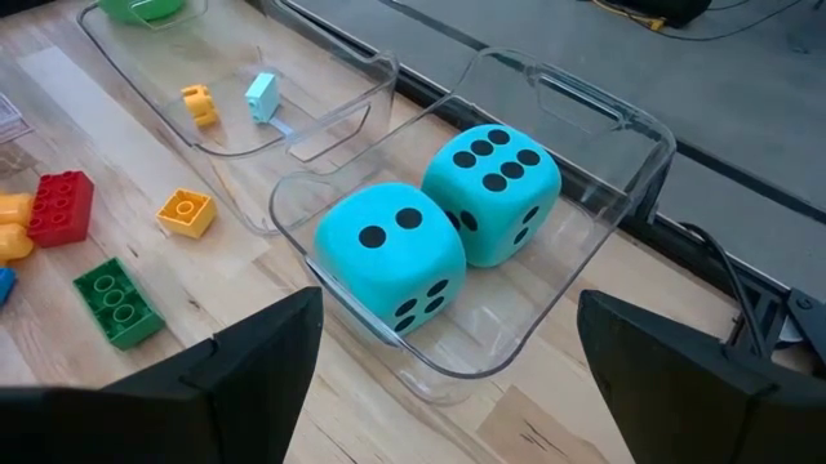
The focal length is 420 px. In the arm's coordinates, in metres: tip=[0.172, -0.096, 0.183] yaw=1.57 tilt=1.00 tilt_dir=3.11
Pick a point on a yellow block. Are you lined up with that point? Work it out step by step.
Yellow block: pixel (16, 244)
Where the gripper would land if lowered vertically: (416, 448)
Offset right in the image ≈ -0.310 m
Offset up in the image ≈ 0.136 m
Image right, in the arm's axes = (cos(yaw), sin(yaw)) = (cos(1.57), sin(1.57)) = (0.001, 1.000)
Image up, in the arm's axes = (-sin(yaw), cos(yaw)) = (-1.000, 0.001)
Move = offset right × image right + offset up × image up = -0.310 × (0.001, 1.000) + 0.136 × (-1.000, 0.001) = (-0.136, -0.310) m
Target = tip + move = (0.172, -0.096) + (-0.136, -0.310) = (0.036, -0.406) m
Distance to move = √((-0.136)² + (-0.310)²) = 0.339 m
Lined up (within 0.02 m)? 0.339 ≥ 0.02, so no
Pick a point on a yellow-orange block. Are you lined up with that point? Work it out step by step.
Yellow-orange block: pixel (187, 213)
Where the gripper would land if lowered vertically: (416, 448)
Offset right in the image ≈ -0.189 m
Offset up in the image ≈ 0.169 m
Image right, in the arm's axes = (cos(yaw), sin(yaw)) = (cos(1.57), sin(1.57)) = (0.001, 1.000)
Image up, in the arm's axes = (-sin(yaw), cos(yaw)) = (-1.000, 0.001)
Move = offset right × image right + offset up × image up = -0.189 × (0.001, 1.000) + 0.169 × (-1.000, 0.001) = (-0.169, -0.189) m
Target = tip + move = (0.172, -0.096) + (-0.169, -0.189) = (0.003, -0.285) m
Distance to move = √((-0.169)² + (-0.189)²) = 0.254 m
Lined up (within 0.02 m)? 0.254 ≥ 0.02, so no
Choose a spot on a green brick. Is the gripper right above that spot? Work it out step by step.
Green brick: pixel (127, 317)
Where the gripper would land if lowered vertically: (416, 448)
Offset right in the image ≈ -0.209 m
Offset up in the image ≈ 0.081 m
Image right, in the arm's axes = (cos(yaw), sin(yaw)) = (cos(1.57), sin(1.57)) = (0.001, 1.000)
Image up, in the arm's axes = (-sin(yaw), cos(yaw)) = (-1.000, 0.001)
Move = offset right × image right + offset up × image up = -0.209 × (0.001, 1.000) + 0.081 × (-1.000, 0.001) = (-0.081, -0.209) m
Target = tip + move = (0.172, -0.096) + (-0.081, -0.209) = (0.091, -0.305) m
Distance to move = √((-0.081)² + (-0.209)²) = 0.224 m
Lined up (within 0.02 m)? 0.224 ≥ 0.02, so no
